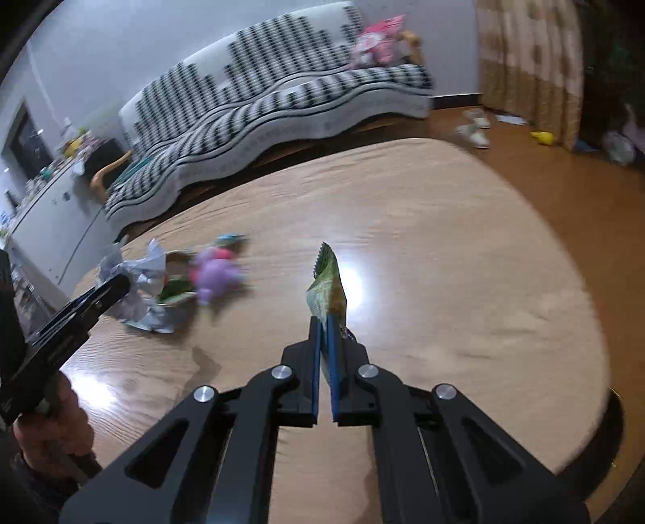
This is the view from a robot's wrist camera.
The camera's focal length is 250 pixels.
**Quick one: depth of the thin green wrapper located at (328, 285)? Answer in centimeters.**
Its depth is about 13.0 cm.

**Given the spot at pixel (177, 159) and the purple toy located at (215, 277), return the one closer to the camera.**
The purple toy located at (215, 277) is in front.

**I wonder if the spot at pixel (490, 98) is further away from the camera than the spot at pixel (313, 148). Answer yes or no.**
Yes.

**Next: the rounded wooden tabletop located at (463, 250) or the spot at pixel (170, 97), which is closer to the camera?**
The closer one is the rounded wooden tabletop located at (463, 250).

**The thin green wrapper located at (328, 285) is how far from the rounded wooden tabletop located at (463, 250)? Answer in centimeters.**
Around 17.6 cm, point to point.

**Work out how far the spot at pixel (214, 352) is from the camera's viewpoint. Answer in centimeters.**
23.9 cm, roughly.

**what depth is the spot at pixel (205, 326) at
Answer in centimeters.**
The depth is 26.6 cm.

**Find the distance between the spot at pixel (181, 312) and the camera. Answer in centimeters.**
Maybe 29.0 cm.

